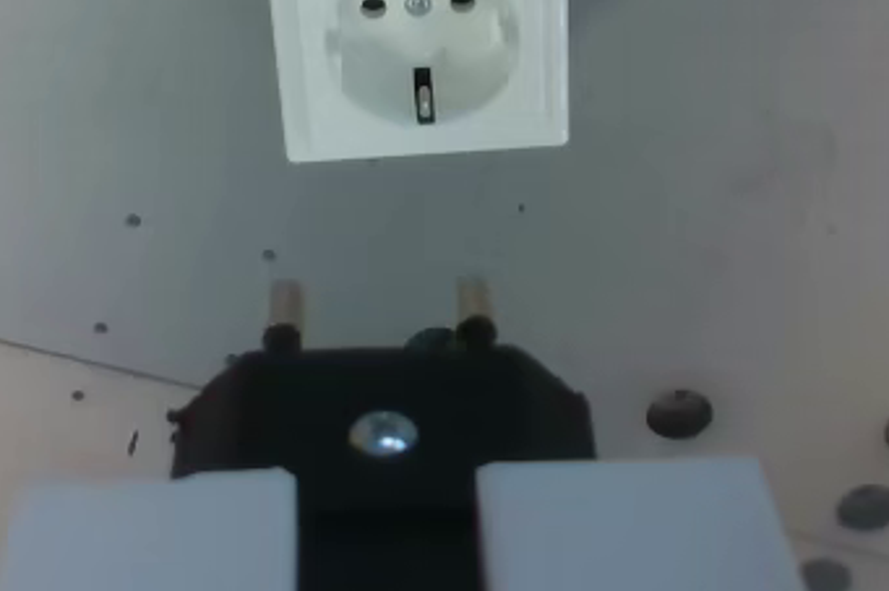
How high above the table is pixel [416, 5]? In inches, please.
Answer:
About 1.3 in
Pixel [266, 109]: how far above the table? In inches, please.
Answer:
About 0.0 in
